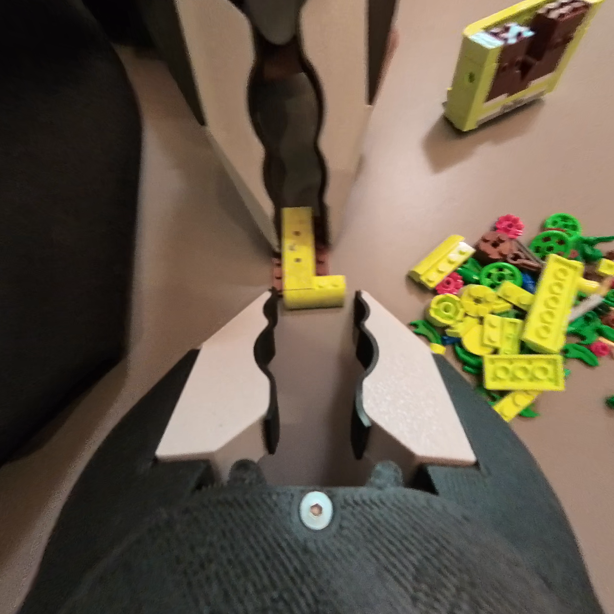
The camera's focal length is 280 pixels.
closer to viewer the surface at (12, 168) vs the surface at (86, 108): The surface at (12, 168).
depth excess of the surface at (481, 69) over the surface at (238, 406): 2.8 inches.
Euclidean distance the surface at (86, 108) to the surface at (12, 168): 2.4 inches.
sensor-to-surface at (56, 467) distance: 5.7 inches.
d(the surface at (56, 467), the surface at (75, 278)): 3.8 inches.
